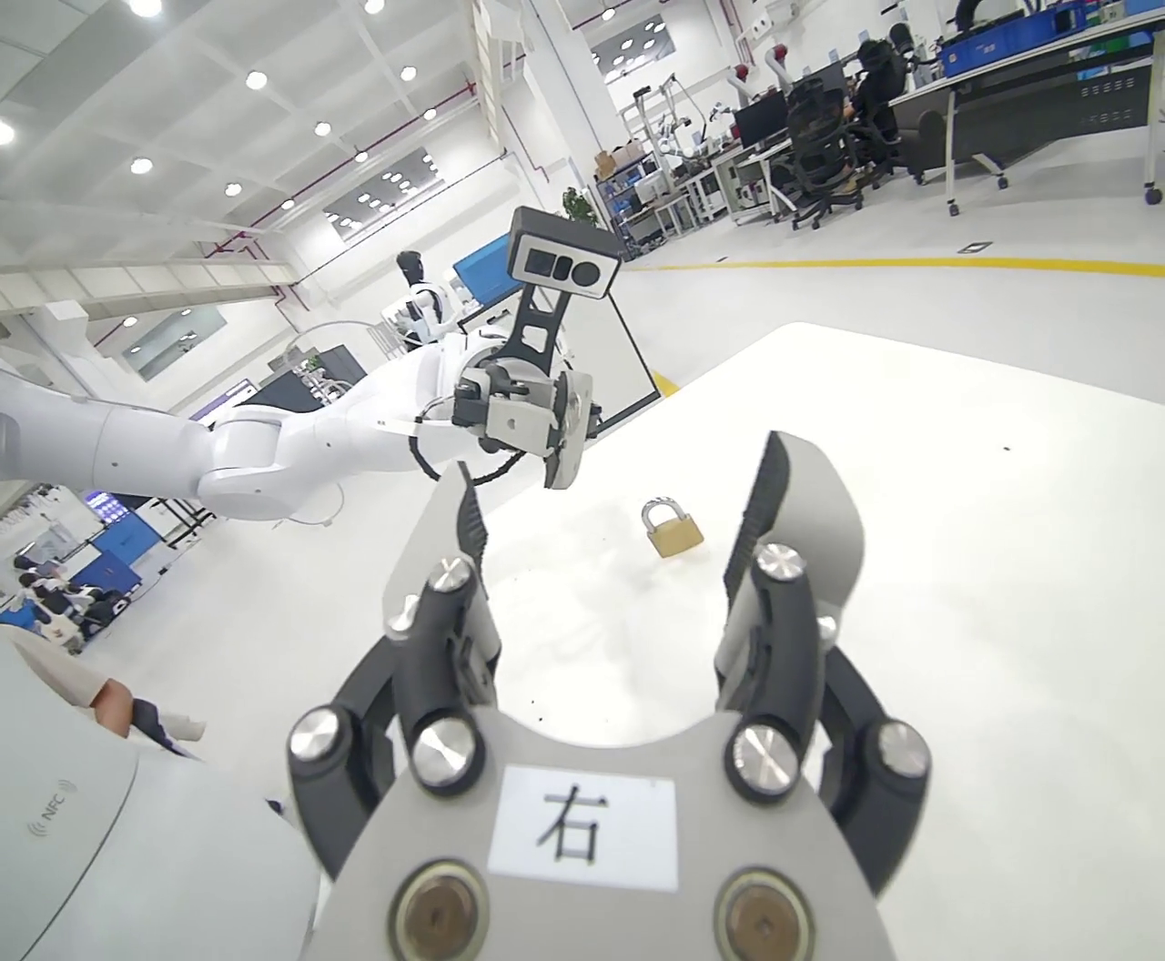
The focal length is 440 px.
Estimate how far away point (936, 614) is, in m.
0.243
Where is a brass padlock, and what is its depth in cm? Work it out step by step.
Position in the image: (677, 535)
Endpoints: (649, 536), (687, 514)
Apparent size = √((687 − 649)² + (536 − 514)²) = 44 px
Actual size ≈ 4.0 cm
Depth = focal length × actual size / apparent size = 440 × 4.0 / 44 = 40.0 cm
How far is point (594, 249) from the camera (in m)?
0.257
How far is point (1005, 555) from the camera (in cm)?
24.5
